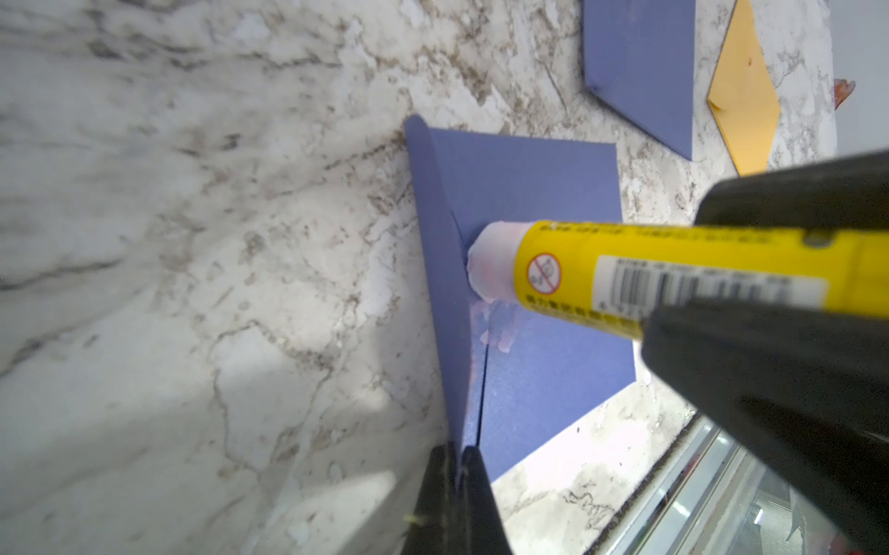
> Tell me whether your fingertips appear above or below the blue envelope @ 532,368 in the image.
below
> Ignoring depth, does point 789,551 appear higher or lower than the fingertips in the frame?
lower
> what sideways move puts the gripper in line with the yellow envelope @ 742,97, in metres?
0.223 m to the right
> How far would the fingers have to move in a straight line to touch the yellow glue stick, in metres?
0.067 m
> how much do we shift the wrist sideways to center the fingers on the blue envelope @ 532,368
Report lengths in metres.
0.031 m to the right
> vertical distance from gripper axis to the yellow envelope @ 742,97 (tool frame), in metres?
0.100 m up
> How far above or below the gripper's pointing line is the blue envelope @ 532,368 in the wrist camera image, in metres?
0.009 m up
